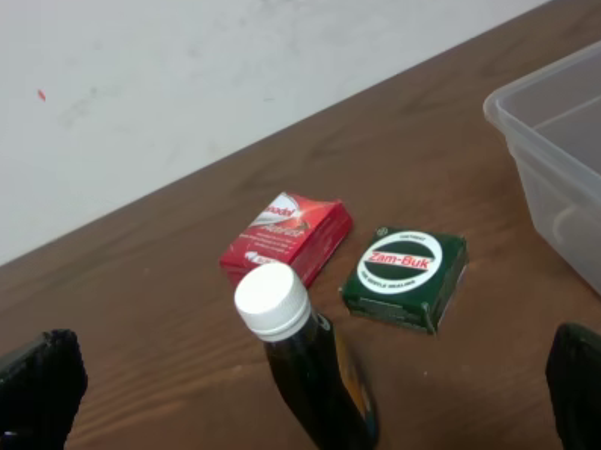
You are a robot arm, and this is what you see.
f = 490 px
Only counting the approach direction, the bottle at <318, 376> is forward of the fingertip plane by 8.8 centimetres.
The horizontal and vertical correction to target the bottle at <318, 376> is 0.8 centimetres to the right and 10.5 centimetres down.
